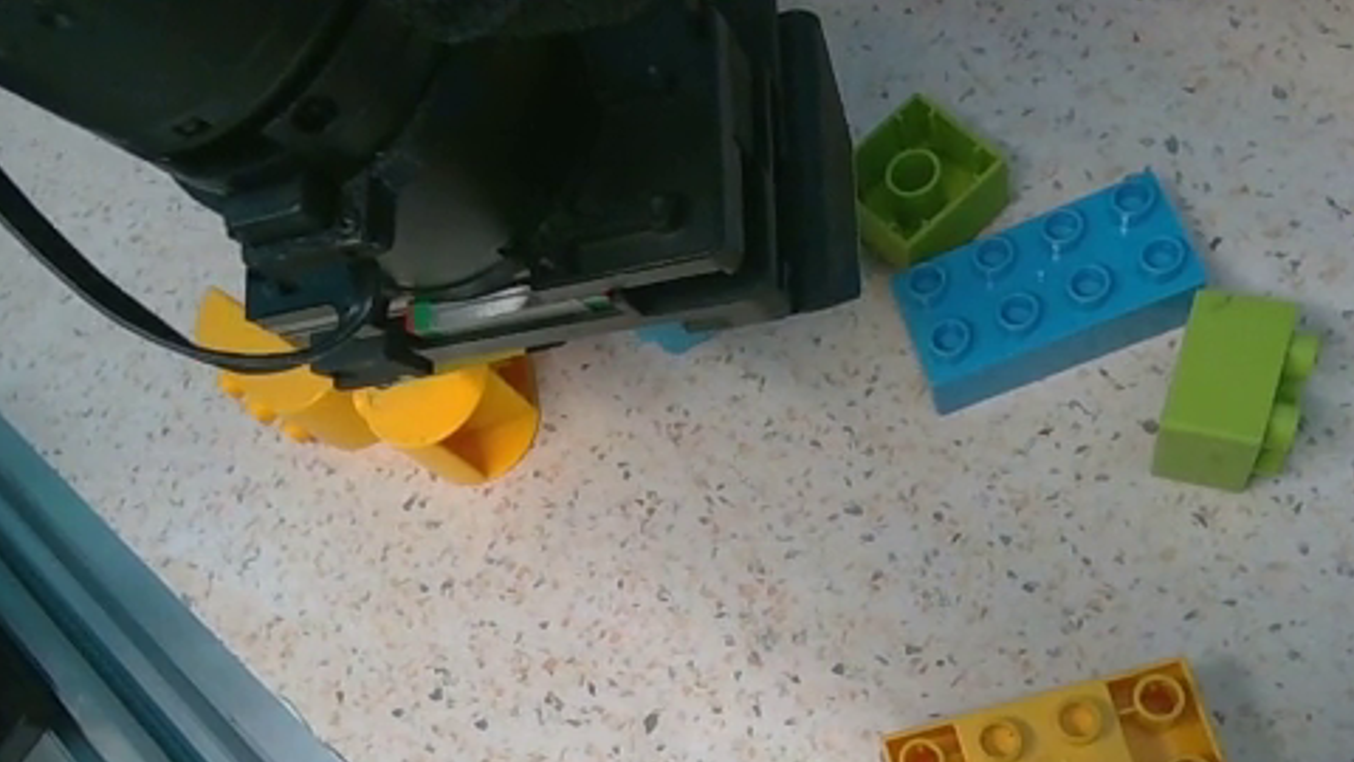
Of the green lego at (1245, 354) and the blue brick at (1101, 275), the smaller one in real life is the green lego.
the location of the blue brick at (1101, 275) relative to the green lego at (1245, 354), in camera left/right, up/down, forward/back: 1.9 cm left, 2.1 cm up and 2.4 cm forward
